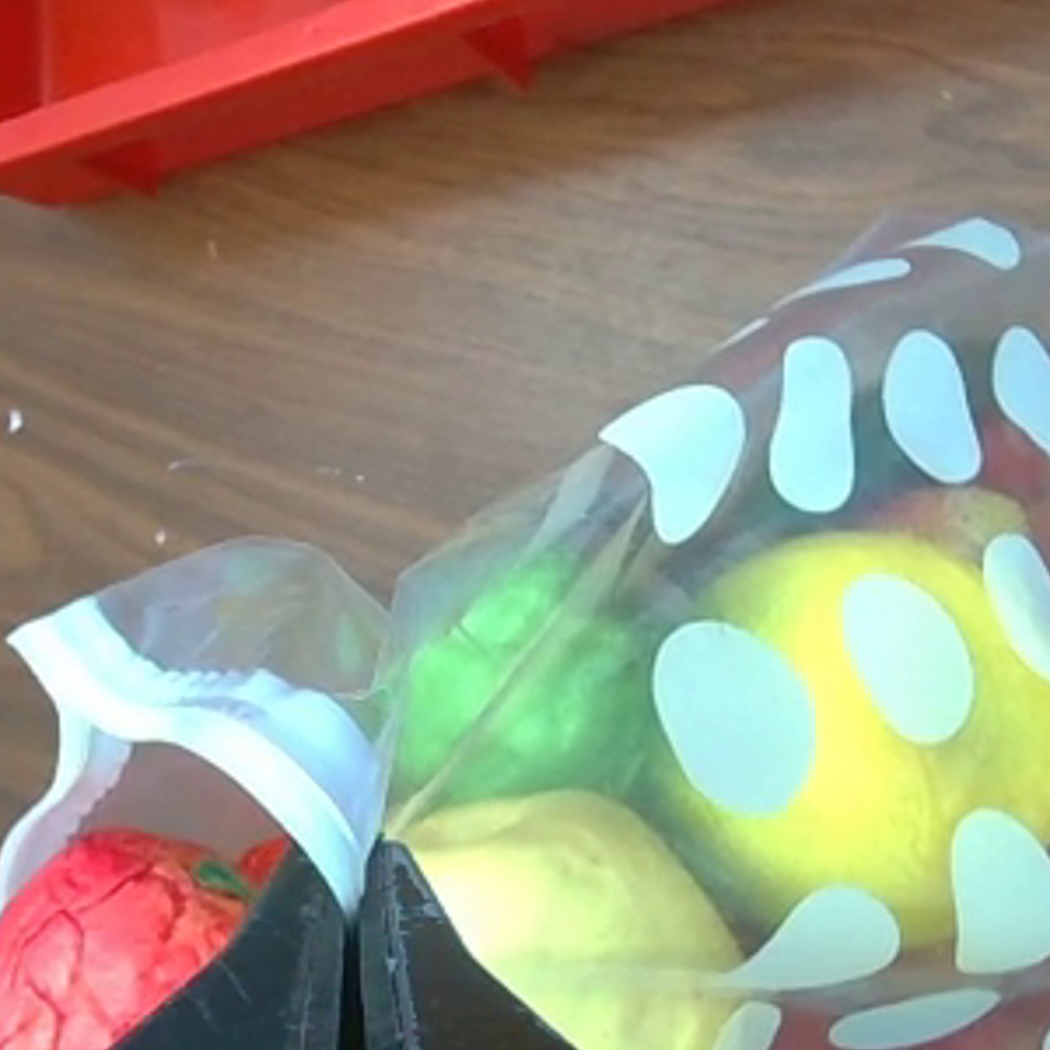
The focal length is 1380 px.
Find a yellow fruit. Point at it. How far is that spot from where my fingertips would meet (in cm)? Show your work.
Where the fingertips would meet: at (354, 866), depth: about 14.9 cm
Yellow fruit: at (855, 705), depth: about 21.9 cm
Forward = object depth - fingertip depth = 21.9 - 14.9 = 7.0 cm
Right of the fingertips: about 7.9 cm
Down from the fingertips: about -1.7 cm
Total distance = sqrt(forward^2 + right^2 + down^2) = sqrt(7.0^2 + 7.9^2 + (-1.7)^2) = 10.7 cm
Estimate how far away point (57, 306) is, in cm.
52.7
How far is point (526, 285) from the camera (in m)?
0.425
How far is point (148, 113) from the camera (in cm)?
40.3
